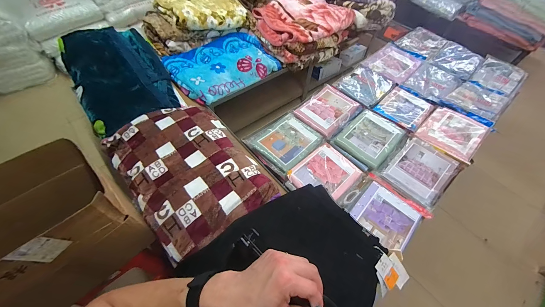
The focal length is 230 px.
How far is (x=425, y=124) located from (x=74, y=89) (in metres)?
2.119

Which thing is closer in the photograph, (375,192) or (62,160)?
(62,160)

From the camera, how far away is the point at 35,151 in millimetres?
767

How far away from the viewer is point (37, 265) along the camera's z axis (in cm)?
65.0

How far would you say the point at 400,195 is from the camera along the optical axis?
110.3 cm

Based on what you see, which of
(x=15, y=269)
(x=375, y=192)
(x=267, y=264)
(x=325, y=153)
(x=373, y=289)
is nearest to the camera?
(x=267, y=264)

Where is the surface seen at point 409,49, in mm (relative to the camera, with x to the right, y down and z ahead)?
(1103, -840, 1847)

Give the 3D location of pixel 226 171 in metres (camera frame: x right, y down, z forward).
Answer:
(-0.201, 0.079, 1.002)

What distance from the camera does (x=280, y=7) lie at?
1.669 meters

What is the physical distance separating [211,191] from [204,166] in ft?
0.453

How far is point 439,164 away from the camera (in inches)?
46.59

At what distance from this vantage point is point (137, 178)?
101.7cm

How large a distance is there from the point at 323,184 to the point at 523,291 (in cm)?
131.8

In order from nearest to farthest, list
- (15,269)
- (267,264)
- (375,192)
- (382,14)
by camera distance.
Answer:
(267,264) < (15,269) < (375,192) < (382,14)

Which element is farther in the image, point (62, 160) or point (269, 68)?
point (269, 68)

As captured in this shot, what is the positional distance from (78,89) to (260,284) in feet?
5.363

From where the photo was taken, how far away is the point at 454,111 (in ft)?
4.727

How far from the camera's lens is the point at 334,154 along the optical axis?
121.5cm

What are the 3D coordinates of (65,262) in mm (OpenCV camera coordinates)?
(-645, 340, 715)

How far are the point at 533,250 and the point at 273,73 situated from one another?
6.623 ft

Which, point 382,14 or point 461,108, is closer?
point 461,108

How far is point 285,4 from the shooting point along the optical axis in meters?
1.681

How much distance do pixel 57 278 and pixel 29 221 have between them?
32.0 centimetres
